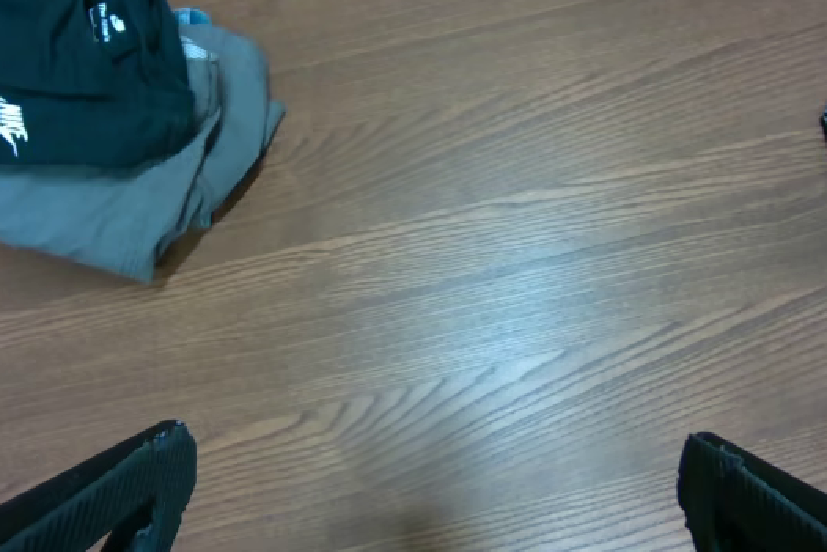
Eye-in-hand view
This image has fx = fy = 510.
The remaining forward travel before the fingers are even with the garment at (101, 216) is 336 millimetres.
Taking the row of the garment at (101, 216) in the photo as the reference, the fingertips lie below it.
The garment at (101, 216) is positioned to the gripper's left.
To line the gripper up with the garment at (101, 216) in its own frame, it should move 289 millimetres left and 76 millimetres down.
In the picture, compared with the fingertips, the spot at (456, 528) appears lower.
